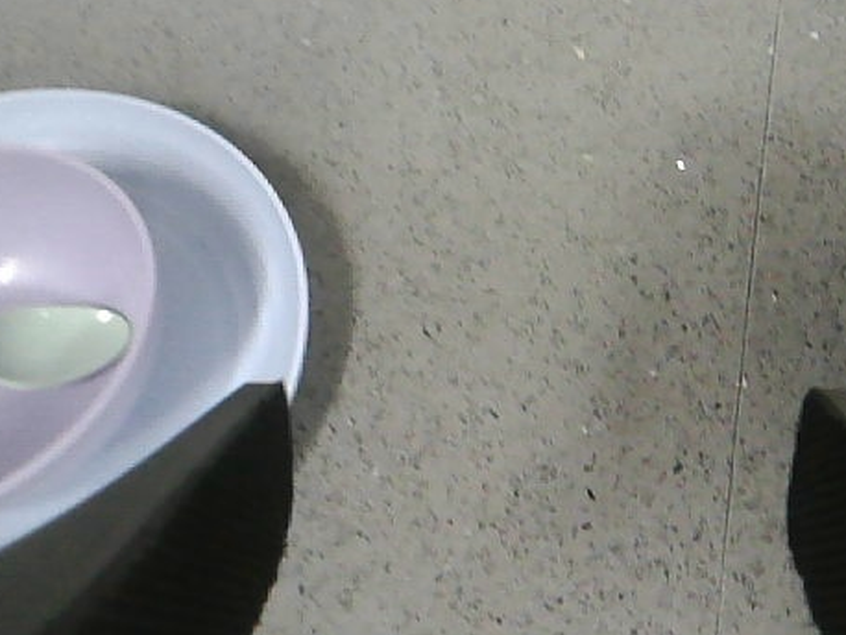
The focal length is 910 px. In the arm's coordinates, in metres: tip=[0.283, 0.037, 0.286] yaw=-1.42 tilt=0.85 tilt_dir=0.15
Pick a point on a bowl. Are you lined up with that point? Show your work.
Bowl: pixel (54, 235)
Where the gripper would land if it went straight down: (533, 605)
Gap right in the image ≈ -0.180 m
Gap up in the image ≈ 0.124 m
Image right, in the arm's axes = (cos(yaw), sin(yaw)) = (cos(-1.42), sin(-1.42)) = (0.150, -0.989)
Image up, in the arm's axes = (-sin(yaw), cos(yaw)) = (0.989, 0.150)
Move = gap right × image right + gap up × image up = -0.180 × (0.150, -0.989) + 0.124 × (0.989, 0.150) = (0.096, 0.197) m
Target = tip + move = (0.283, 0.037) + (0.096, 0.197) = (0.379, 0.234) m
Length of the move = √(0.096² + 0.197²) = 0.219 m
Lined up (within 0.02 m)? 0.219 ≥ 0.02, so no
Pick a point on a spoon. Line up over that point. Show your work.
Spoon: pixel (34, 346)
Where the gripper would land if it went straight down: (533, 605)
Gap right in the image ≈ -0.179 m
Gap up in the image ≈ 0.082 m
Image right, in the arm's axes = (cos(yaw), sin(yaw)) = (cos(-1.42), sin(-1.42)) = (0.150, -0.989)
Image up, in the arm's axes = (-sin(yaw), cos(yaw)) = (0.989, 0.150)
Move = gap right × image right + gap up × image up = -0.179 × (0.150, -0.989) + 0.082 × (0.989, 0.150) = (0.054, 0.189) m
Target = tip + move = (0.283, 0.037) + (0.054, 0.189) = (0.337, 0.226) m
Length of the move = √(0.054² + 0.189²) = 0.197 m
Lined up before moving (within 0.02 m)? 0.197 ≥ 0.02, so no
